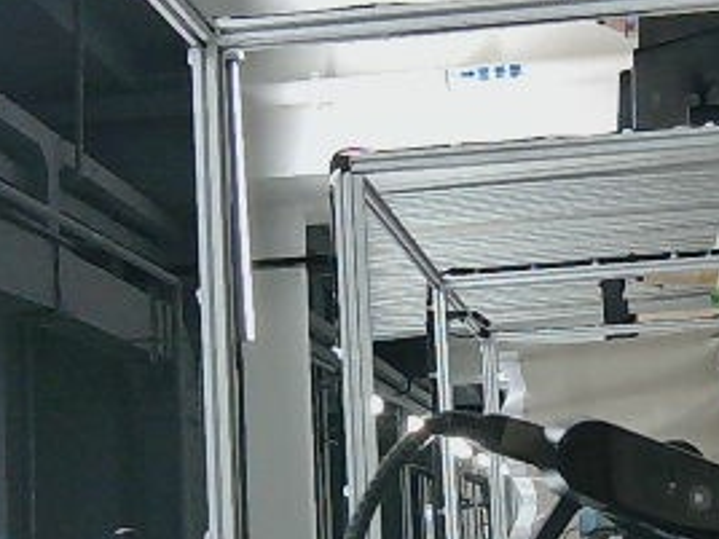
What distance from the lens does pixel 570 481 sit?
12.90 inches

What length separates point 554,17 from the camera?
1507 millimetres

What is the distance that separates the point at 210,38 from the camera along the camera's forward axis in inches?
61.51

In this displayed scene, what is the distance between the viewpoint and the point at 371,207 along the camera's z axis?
2471 mm

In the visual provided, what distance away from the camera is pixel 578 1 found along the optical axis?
58.83 inches

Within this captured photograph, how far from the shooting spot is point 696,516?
327 millimetres

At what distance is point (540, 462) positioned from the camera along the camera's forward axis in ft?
1.114

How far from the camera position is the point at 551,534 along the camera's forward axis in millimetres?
344

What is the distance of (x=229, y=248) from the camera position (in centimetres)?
155.2
